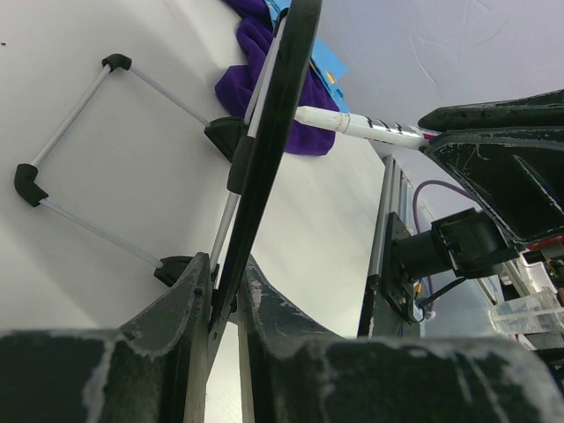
How far does the hand need to go straight ahead to be even with the marker at (404, 136)? (in cm) A rough figure will do. Tell me briefly.
Estimated 6 centimetres.

left or right of the jaws: the marker at (404, 136)
Tell me briefly.
I'd say right.

Along the tool's pointing axis, how far past the tip is the purple cloth at (311, 140)? (in cm) A rough figure will do. Tell me briefly.
That'd be 31 centimetres.

For alignment with the purple cloth at (311, 140), would you move the gripper left or right? Tell me briefly.
From what I can see, right.

